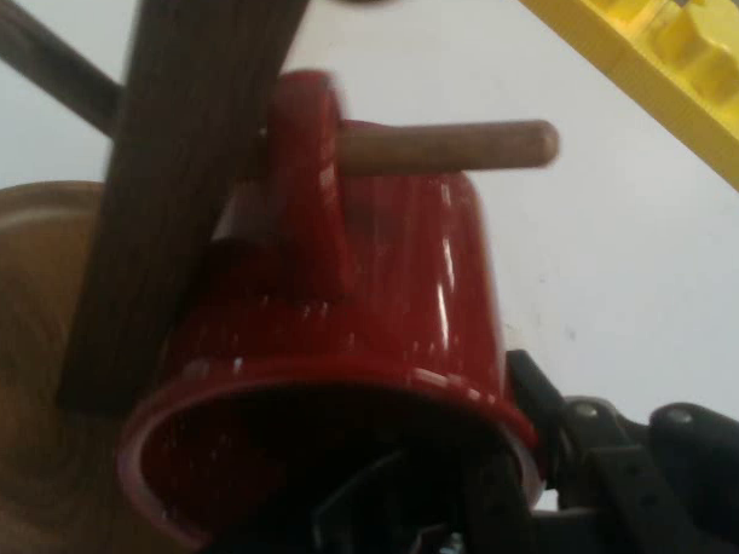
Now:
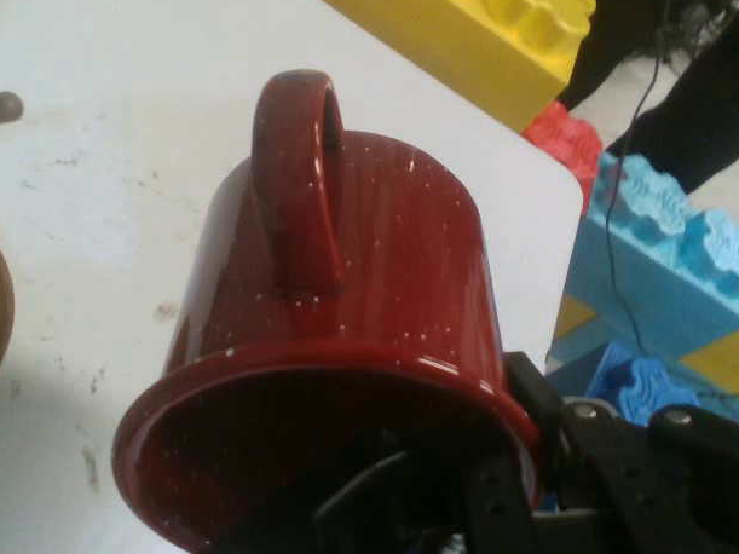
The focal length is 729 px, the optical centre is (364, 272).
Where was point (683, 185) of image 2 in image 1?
out of view
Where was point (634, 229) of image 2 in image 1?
out of view
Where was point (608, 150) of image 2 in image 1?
out of view
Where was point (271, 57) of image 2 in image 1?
[590, 154]
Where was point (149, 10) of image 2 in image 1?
[466, 81]
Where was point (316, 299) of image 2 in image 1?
moved
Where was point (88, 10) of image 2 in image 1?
[406, 69]
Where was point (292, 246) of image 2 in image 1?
moved
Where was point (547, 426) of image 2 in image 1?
on the gripper
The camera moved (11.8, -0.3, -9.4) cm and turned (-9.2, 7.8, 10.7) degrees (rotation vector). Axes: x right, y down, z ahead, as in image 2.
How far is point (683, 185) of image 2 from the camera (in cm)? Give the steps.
In image 1: out of view, so can't triangulate
Depth ≈ 97.0 cm
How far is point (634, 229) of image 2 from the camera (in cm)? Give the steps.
In image 1: out of view, so can't triangulate
Depth ≈ 92.1 cm
